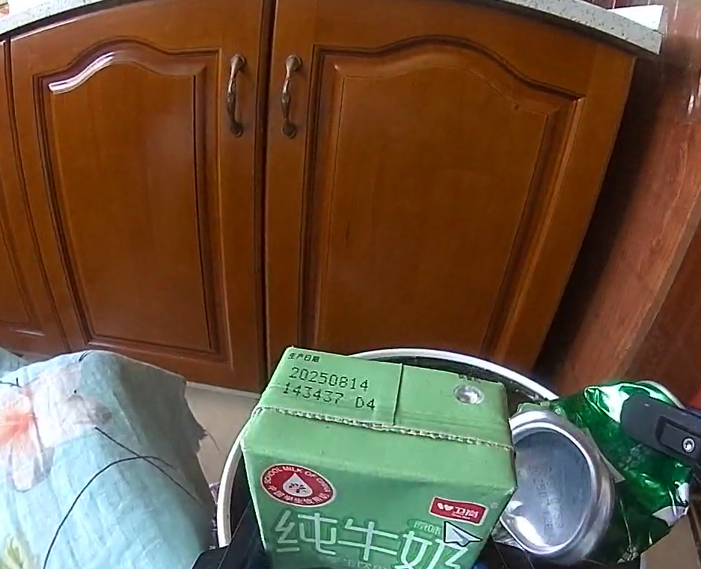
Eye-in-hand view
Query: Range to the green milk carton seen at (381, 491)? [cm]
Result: The green milk carton seen at (381, 491) lies at roughly 7.5 cm from the camera.
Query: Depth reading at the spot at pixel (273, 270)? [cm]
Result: From the lens, the spot at pixel (273, 270) is about 70.4 cm away.
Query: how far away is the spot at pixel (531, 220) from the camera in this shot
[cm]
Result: Measured from the camera, the spot at pixel (531, 220) is 60.9 cm away.
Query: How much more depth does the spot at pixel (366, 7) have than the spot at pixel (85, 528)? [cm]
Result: Compared with the spot at pixel (85, 528), the spot at pixel (366, 7) is farther from the lens by 31.9 cm.
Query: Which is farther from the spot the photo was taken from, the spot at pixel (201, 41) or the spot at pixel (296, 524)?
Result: Comparing how far the spot at pixel (201, 41) and the spot at pixel (296, 524) are from the camera, the farther is the spot at pixel (201, 41).
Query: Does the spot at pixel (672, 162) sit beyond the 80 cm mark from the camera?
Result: No
